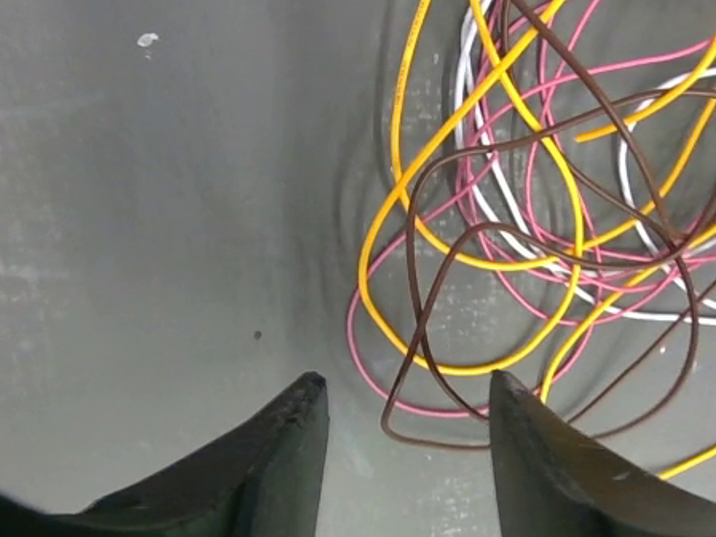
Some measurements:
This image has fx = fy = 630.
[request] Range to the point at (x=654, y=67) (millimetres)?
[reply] 161 mm or so.
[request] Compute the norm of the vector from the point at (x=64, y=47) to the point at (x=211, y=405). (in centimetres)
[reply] It comes to 8.9 cm.
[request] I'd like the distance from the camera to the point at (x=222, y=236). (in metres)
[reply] The point at (x=222, y=236) sits about 0.151 m away.
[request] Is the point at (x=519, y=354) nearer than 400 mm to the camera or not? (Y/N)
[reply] Y
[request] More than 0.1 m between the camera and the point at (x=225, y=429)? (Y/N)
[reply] Y
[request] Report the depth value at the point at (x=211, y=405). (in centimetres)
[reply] Maybe 16.4 cm.
